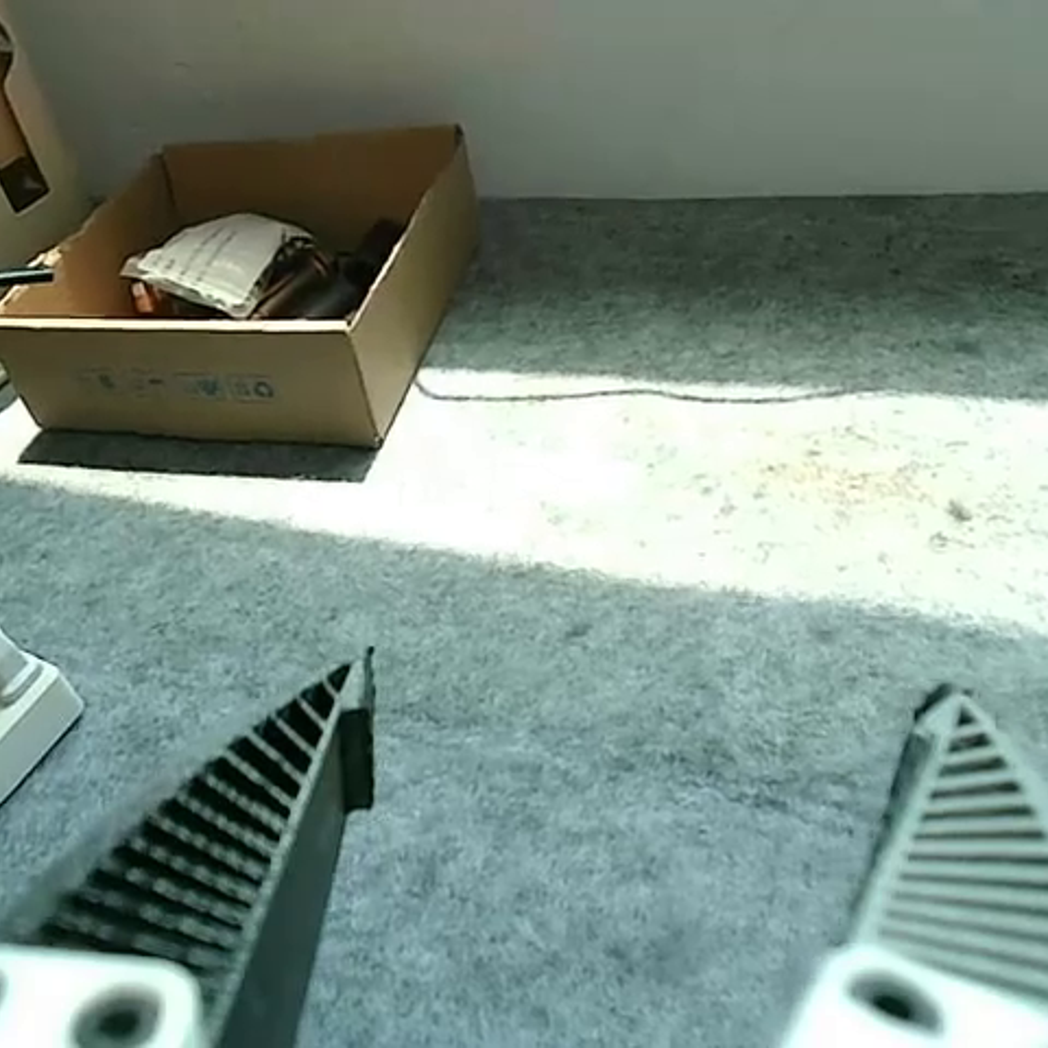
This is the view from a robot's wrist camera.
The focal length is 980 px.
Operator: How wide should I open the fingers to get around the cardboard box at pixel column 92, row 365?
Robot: approx. 16.4 cm
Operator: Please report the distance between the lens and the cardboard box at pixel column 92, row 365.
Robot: approx. 35.4 cm
